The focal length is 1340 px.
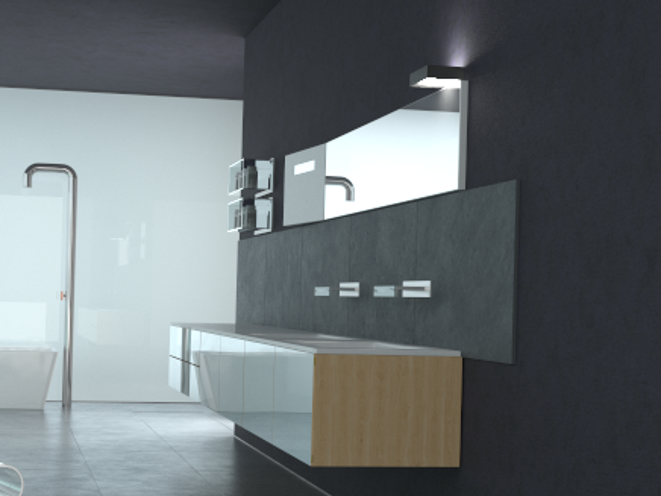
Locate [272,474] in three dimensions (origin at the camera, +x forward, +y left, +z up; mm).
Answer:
(10020, 438, -1695)

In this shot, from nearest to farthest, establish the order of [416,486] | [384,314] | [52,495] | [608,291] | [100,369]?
[608,291] → [416,486] → [384,314] → [52,495] → [100,369]

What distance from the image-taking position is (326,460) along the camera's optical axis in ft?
20.8

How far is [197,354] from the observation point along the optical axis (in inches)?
395

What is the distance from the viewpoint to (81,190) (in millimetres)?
16235

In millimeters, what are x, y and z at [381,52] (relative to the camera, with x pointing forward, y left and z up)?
(8153, -301, 1173)

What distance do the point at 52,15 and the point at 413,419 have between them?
271 inches

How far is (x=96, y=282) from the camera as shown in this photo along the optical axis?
16245 millimetres

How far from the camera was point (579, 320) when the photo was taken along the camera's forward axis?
5.25m

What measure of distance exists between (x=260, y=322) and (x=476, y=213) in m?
5.38

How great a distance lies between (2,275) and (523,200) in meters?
11.2

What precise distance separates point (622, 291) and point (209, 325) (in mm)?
6299

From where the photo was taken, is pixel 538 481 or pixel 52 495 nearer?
pixel 538 481

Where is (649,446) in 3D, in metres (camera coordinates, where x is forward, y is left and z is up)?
(4.65, -1.09, -0.68)

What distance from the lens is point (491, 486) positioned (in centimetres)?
609

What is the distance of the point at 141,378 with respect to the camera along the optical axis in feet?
53.6

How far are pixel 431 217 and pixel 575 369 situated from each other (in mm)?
1917

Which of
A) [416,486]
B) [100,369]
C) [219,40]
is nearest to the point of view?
[416,486]

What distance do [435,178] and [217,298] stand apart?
991 centimetres

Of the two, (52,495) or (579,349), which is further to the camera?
(52,495)

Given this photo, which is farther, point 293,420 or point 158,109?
point 158,109

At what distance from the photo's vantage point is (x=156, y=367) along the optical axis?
645 inches

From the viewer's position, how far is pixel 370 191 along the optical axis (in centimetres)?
813
